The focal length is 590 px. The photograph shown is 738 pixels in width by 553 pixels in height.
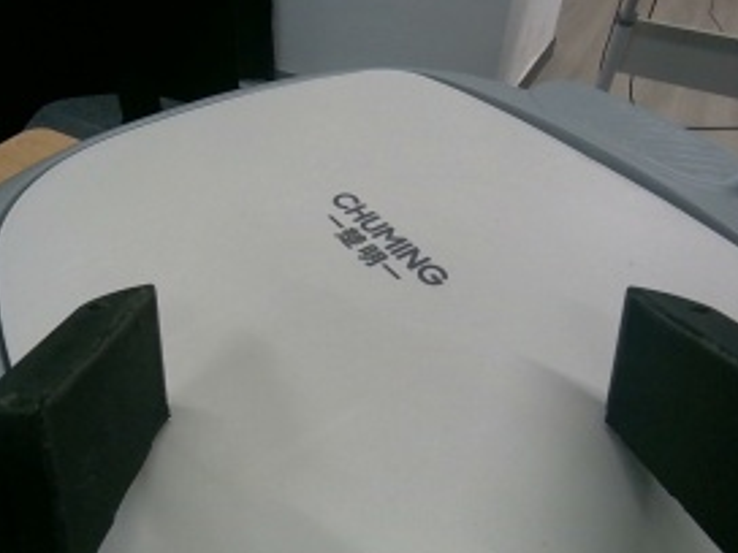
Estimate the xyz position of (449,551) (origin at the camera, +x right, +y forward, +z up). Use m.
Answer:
(0.011, 0.081, -0.038)

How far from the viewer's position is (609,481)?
0.090m

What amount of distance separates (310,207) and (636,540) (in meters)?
0.102

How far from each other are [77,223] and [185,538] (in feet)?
0.300

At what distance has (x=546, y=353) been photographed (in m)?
0.107

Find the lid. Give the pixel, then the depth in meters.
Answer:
[373, 302], 0.130 meters

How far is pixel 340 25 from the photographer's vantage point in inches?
67.94

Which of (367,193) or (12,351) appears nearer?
(12,351)

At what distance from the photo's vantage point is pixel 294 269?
0.136m

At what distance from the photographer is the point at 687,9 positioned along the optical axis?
2.673 meters

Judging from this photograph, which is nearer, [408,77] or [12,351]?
[12,351]

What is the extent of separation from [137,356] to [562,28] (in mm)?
2712

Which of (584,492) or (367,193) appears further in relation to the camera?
(367,193)

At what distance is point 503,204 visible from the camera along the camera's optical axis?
0.158 metres

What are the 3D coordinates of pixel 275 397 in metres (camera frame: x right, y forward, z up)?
(-0.015, 0.095, -0.020)

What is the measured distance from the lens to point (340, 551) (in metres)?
0.079

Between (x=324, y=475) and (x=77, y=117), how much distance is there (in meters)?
1.680

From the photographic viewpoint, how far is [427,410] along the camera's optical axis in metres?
0.112
